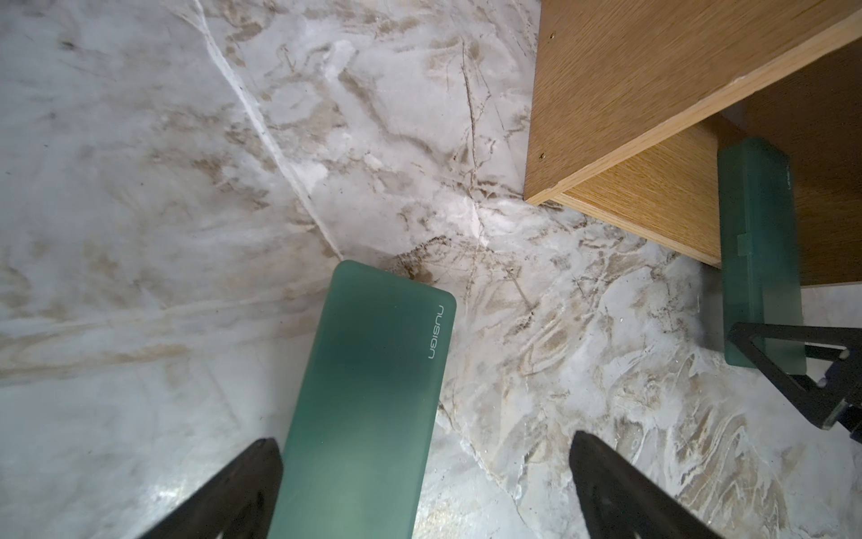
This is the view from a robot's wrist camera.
Tell me how the hand must move, in its own frame, to be at the outer green case located at (x=354, y=455).
=> 3.2 cm left, 3.7 cm down and 2.4 cm forward in the gripper frame.
